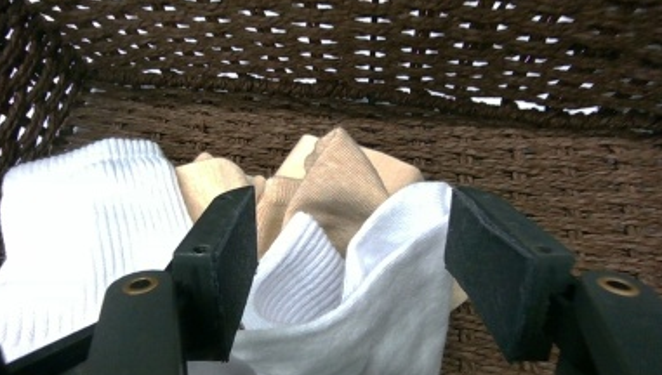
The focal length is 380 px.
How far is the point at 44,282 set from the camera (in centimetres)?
13.0

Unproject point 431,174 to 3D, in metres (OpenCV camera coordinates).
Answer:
(0.053, -0.007, 0.202)

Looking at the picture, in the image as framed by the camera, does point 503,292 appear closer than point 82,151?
Yes

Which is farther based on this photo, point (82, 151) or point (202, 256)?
point (82, 151)

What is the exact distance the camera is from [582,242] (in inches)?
7.23

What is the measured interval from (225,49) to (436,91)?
0.394 ft

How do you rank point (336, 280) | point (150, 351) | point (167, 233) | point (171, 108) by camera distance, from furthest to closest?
point (171, 108)
point (167, 233)
point (336, 280)
point (150, 351)

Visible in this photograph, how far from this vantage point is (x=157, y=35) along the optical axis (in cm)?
20.2

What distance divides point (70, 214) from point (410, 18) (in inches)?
6.46

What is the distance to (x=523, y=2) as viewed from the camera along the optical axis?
0.154 m

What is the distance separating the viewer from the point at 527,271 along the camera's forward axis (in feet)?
0.222

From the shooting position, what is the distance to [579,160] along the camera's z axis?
200 millimetres

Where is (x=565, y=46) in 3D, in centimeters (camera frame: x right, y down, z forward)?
(10.5, -6.3, 17.1)

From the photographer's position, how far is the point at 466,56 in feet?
0.608

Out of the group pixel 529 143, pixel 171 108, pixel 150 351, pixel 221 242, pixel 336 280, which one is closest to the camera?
pixel 150 351

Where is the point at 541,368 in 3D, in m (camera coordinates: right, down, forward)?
(0.091, 0.078, 0.164)

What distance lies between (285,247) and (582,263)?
15.0cm

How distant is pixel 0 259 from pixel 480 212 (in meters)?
0.229

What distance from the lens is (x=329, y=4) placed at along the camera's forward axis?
6.66 inches

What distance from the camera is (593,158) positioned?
20.0cm

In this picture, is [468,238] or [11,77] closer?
[468,238]

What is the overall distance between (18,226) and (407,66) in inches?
7.43

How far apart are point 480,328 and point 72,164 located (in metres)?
0.199
